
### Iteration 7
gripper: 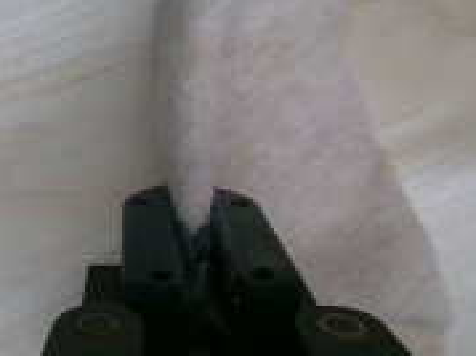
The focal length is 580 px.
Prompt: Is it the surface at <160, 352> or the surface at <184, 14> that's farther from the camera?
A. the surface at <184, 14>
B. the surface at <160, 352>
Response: A. the surface at <184, 14>


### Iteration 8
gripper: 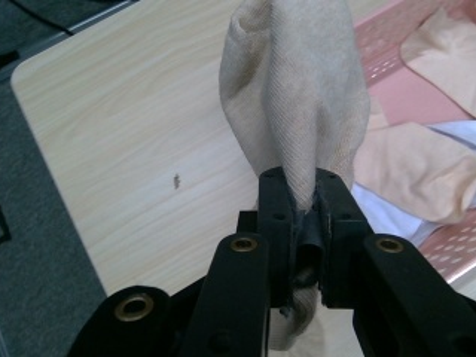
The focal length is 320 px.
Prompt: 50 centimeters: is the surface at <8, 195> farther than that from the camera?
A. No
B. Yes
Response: B. Yes


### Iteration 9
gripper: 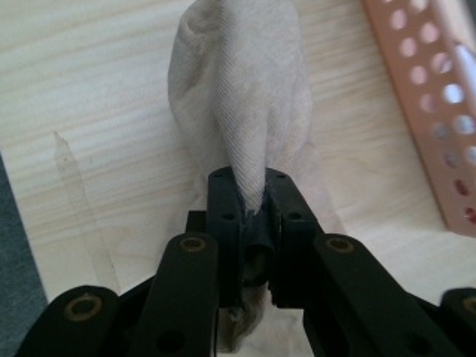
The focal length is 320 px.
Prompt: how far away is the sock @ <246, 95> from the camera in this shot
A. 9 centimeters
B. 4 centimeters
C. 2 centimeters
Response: A. 9 centimeters

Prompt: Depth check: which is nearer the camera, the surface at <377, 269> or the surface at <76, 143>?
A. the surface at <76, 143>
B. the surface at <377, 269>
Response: B. the surface at <377, 269>

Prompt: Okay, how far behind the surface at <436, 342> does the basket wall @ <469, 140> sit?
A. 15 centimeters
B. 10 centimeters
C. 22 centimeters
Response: B. 10 centimeters

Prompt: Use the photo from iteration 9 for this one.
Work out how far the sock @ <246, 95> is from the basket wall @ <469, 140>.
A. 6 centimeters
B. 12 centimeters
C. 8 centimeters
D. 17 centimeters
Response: B. 12 centimeters

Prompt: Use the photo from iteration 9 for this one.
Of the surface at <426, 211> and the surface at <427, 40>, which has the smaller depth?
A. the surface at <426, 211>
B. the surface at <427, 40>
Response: B. the surface at <427, 40>

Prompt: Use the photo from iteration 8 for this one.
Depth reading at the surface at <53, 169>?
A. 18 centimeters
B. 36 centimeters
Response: B. 36 centimeters

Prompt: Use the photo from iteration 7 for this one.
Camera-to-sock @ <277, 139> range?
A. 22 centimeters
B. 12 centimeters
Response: B. 12 centimeters

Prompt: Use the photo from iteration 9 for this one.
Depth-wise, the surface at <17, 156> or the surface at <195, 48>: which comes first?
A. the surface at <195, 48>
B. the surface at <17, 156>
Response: A. the surface at <195, 48>

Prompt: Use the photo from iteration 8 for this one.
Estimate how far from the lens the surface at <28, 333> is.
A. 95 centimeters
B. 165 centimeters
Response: A. 95 centimeters

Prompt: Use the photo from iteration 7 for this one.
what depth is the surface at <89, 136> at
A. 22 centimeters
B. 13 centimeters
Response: B. 13 centimeters

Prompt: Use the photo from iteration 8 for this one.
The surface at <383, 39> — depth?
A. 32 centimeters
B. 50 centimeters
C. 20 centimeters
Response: A. 32 centimeters

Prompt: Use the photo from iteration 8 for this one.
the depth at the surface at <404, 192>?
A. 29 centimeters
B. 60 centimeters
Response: A. 29 centimeters

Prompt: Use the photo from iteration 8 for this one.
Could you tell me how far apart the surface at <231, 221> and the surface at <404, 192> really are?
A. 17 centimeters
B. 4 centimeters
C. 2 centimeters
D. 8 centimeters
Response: A. 17 centimeters

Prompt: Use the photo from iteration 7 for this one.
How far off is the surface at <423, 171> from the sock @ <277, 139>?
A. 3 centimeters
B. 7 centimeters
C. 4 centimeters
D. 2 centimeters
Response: C. 4 centimeters

